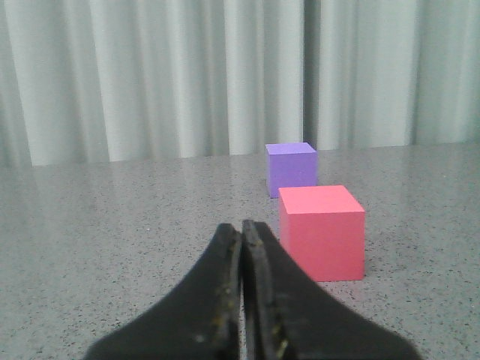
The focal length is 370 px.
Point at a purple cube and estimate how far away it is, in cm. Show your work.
Position in the image: (292, 160)
Opposite edges: (267, 170), (317, 169)
Apparent size = sqrt((317 - 267)**2 + (170 - 169)**2) = 50 px
Actual size ~ 6.4 cm
Depth = focal length * actual size / apparent size = 370 * 6.4 / 50 = 47.4 cm
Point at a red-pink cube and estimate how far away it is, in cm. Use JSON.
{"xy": [322, 217], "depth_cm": 28.6}
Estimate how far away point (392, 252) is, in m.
0.342
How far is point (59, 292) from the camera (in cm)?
30.3
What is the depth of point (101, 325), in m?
0.262
